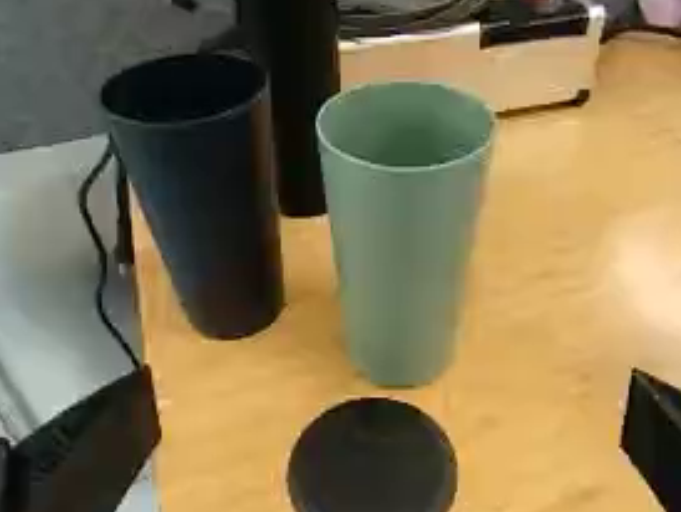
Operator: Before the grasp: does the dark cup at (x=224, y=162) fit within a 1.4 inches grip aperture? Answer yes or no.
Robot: No.
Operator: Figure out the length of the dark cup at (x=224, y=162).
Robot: About 7.0 inches.
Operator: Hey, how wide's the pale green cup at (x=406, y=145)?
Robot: About 2.8 inches.
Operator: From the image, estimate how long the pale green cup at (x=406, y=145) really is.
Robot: About 7.0 inches.
